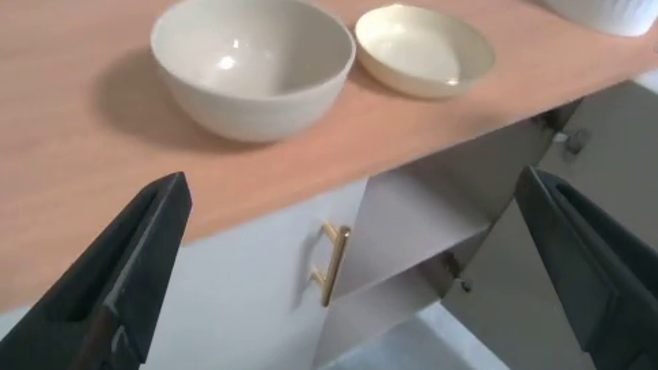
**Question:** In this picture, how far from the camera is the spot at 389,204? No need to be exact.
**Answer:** Around 84 centimetres.

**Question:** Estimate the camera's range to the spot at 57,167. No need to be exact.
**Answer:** Around 32 centimetres.

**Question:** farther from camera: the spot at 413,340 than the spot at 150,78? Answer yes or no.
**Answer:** Yes.

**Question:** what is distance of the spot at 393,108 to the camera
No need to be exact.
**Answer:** Around 42 centimetres.

